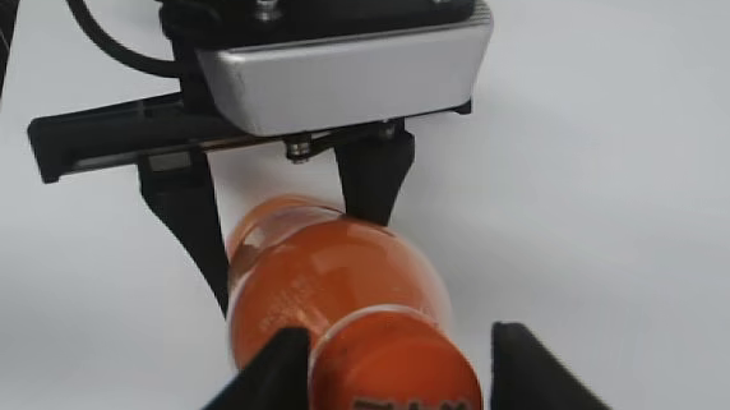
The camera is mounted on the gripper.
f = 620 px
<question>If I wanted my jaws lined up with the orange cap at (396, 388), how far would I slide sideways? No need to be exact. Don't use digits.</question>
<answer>two millimetres left</answer>
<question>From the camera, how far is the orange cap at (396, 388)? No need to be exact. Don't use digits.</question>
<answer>one hundred six millimetres</answer>
